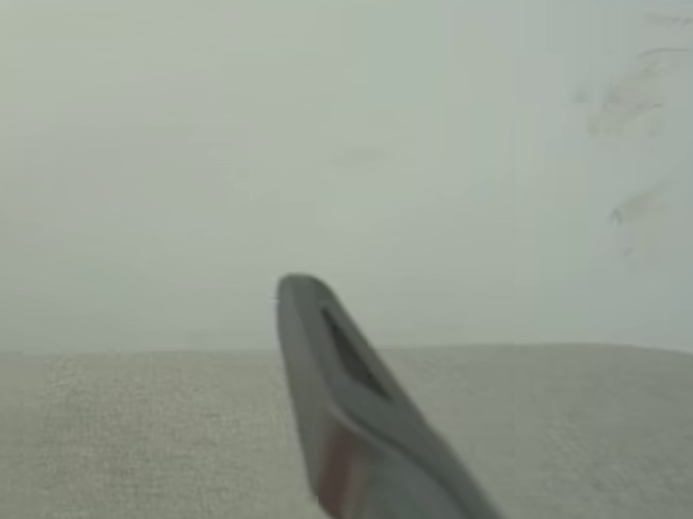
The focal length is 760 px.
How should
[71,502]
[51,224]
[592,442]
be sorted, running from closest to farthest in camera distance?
1. [71,502]
2. [592,442]
3. [51,224]

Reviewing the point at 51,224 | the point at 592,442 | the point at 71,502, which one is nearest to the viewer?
the point at 71,502

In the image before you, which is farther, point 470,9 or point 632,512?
point 470,9

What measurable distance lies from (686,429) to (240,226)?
32.9 centimetres

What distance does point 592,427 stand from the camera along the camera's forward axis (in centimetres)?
41.4

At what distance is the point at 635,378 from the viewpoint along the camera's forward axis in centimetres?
47.5

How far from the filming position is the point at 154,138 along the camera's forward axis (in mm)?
574

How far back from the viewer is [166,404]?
1.271ft

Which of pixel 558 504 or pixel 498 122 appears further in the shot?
pixel 498 122

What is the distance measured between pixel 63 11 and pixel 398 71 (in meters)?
0.256

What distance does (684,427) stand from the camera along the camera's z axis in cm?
42.8

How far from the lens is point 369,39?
0.584 meters

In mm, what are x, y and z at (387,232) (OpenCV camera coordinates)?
(30, -23, 643)

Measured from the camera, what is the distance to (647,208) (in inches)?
26.71

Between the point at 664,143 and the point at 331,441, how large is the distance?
63.0 cm

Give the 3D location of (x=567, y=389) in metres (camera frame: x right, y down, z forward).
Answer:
(0.113, 0.069, 0.453)

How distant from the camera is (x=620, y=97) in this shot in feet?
2.100

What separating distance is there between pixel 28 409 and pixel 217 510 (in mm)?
127

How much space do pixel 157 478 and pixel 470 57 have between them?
41.0 cm

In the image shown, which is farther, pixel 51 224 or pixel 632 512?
pixel 51 224

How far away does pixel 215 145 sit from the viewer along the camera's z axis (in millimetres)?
587

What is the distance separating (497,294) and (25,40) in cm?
43.4

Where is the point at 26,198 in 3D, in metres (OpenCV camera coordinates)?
(-0.254, -0.051, 0.568)
